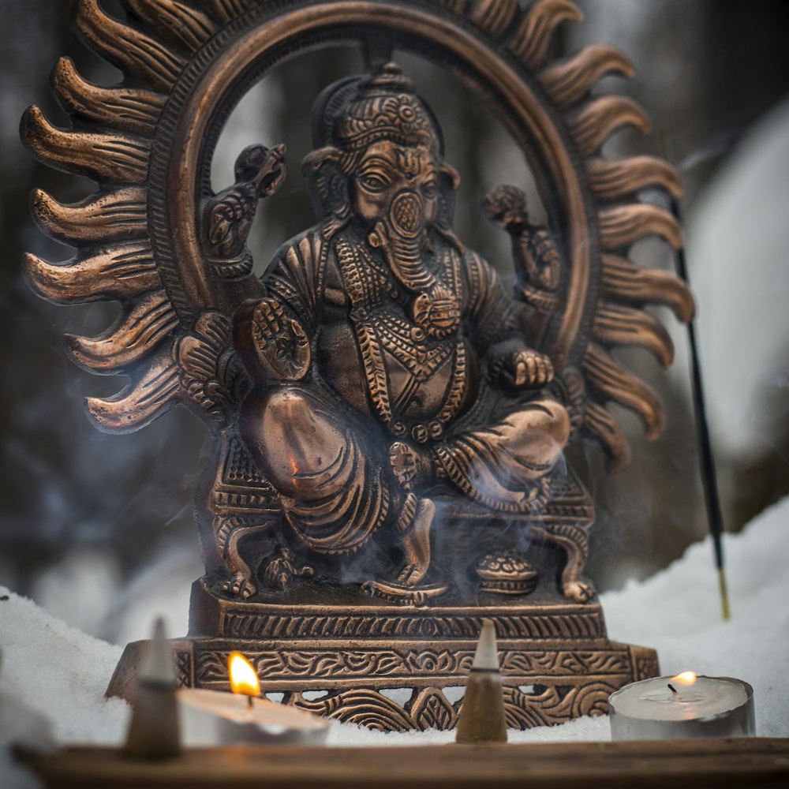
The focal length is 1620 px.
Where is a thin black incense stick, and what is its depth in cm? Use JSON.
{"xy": [701, 425], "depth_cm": 61.8}
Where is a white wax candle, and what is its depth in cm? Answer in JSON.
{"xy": [682, 708], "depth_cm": 44.4}
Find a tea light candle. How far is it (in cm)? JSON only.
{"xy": [244, 714], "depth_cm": 38.1}
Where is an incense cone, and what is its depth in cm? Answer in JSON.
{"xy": [155, 704], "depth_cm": 35.2}
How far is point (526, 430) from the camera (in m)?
0.505
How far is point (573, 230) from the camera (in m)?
0.549
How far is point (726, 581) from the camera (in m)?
0.608
